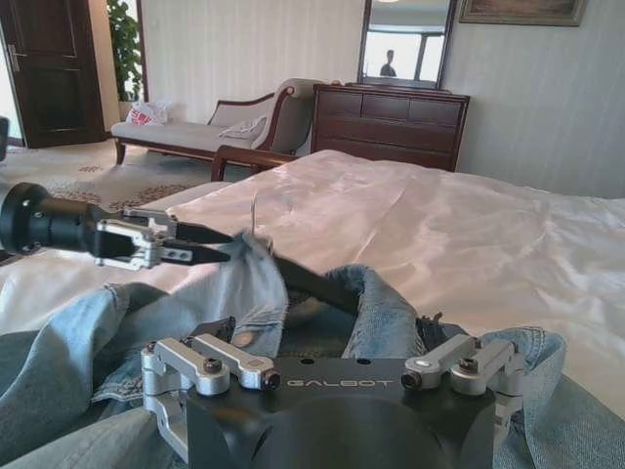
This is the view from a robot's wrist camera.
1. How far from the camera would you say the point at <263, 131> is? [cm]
I'd estimate 301.7 cm.
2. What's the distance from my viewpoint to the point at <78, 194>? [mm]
Close to 2815 mm.
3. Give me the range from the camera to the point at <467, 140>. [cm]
Maybe 314.2 cm.
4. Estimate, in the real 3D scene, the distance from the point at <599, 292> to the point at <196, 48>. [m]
Somewhere around 4.102 m.
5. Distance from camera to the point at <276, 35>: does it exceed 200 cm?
Yes
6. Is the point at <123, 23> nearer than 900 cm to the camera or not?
Yes
